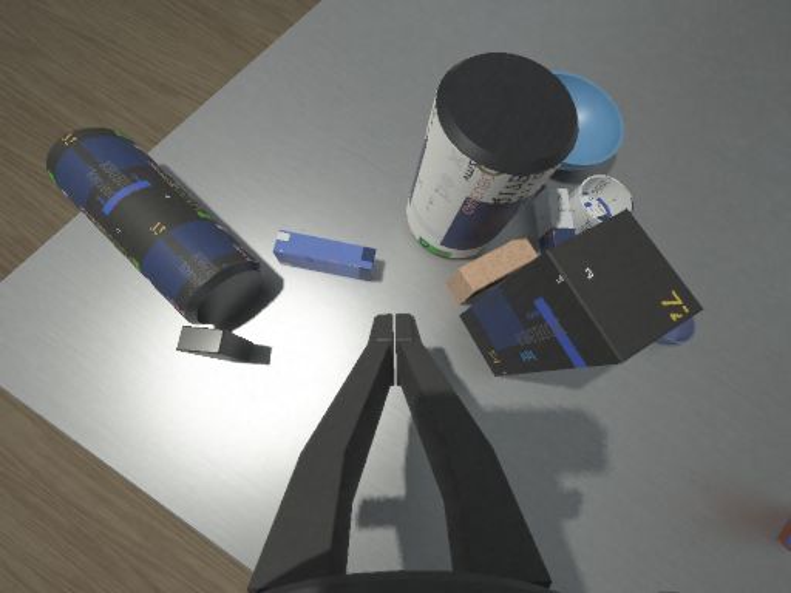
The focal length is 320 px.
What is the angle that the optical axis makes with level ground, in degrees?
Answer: About 73°.
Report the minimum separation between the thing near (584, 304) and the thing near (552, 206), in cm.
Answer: About 4.0 cm.
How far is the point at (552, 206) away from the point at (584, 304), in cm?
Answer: About 15.7 cm.
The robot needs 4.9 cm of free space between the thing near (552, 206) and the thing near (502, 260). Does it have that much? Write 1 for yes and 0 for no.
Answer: 0
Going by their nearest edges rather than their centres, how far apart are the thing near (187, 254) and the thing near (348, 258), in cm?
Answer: About 1.2 cm.
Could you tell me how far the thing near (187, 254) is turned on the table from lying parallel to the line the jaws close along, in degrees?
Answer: About 44°.
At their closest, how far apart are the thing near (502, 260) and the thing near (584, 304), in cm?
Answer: About 0.7 cm.
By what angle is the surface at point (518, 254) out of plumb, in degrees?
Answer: About 90°.
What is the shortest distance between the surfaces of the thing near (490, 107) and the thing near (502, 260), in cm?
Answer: About 0.9 cm.
